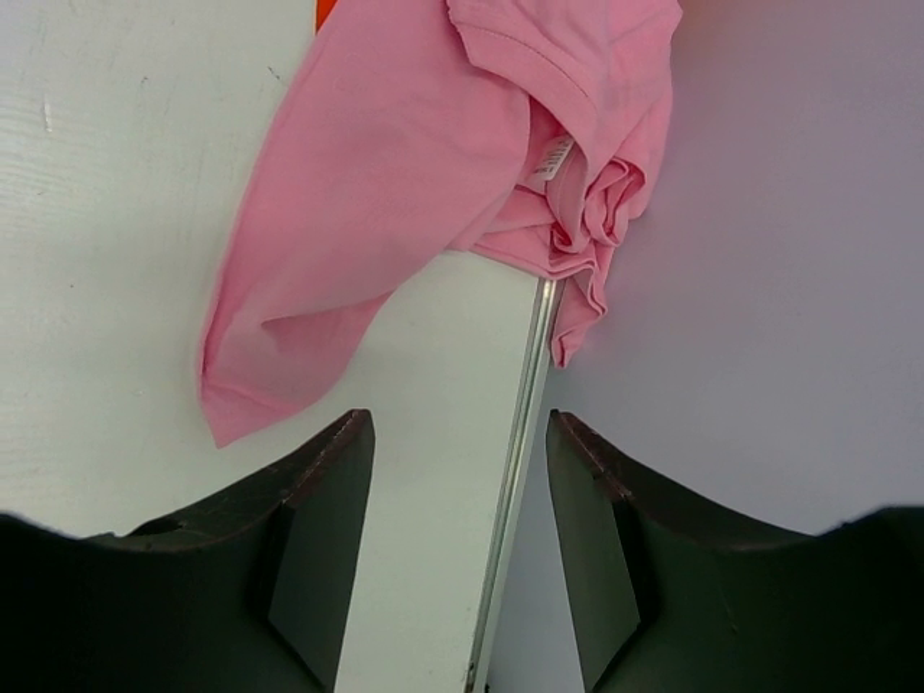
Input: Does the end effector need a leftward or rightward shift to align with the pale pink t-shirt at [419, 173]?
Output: left
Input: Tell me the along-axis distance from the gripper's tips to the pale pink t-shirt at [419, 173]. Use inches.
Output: around 6.0 in
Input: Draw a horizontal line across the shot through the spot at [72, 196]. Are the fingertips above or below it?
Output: below
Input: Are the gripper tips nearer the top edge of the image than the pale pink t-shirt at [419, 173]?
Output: no
